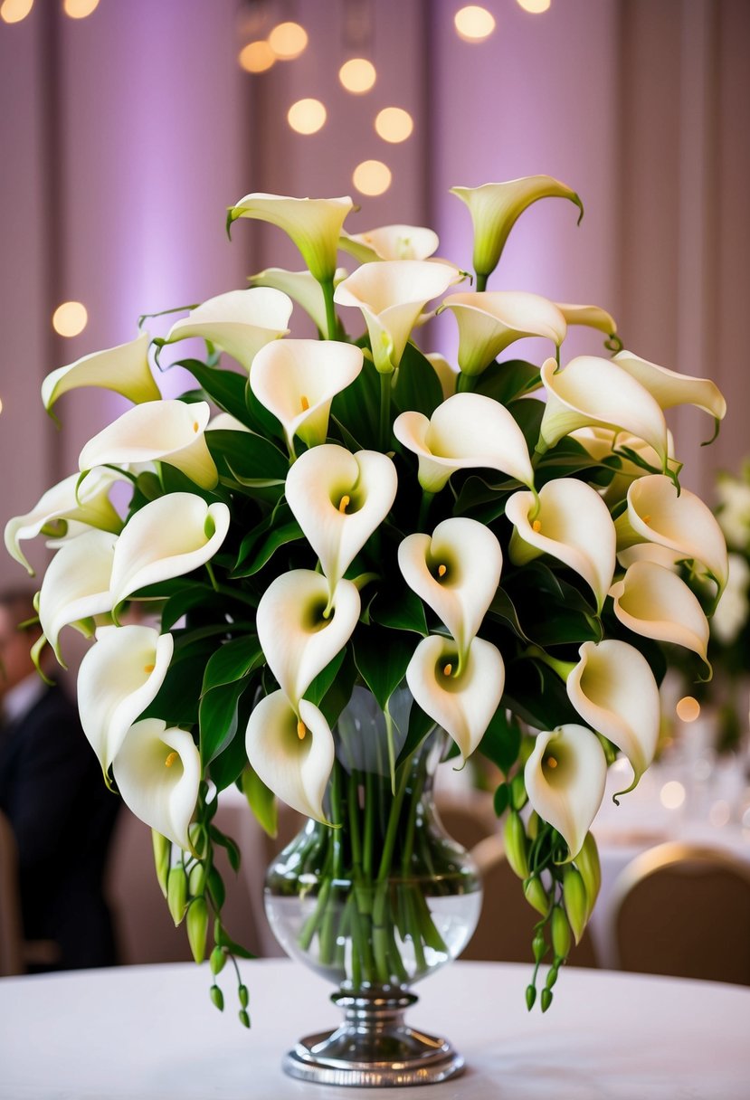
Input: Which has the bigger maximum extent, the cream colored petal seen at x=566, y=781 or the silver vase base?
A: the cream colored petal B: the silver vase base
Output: B
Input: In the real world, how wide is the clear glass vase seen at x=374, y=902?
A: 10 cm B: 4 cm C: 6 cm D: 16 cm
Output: D
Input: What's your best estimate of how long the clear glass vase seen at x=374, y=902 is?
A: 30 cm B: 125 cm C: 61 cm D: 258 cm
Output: A
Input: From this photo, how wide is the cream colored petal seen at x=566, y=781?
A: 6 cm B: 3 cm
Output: A
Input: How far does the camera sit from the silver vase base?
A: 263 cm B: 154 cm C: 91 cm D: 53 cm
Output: B
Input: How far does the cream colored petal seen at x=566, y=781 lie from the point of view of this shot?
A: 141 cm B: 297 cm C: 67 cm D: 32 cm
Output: A
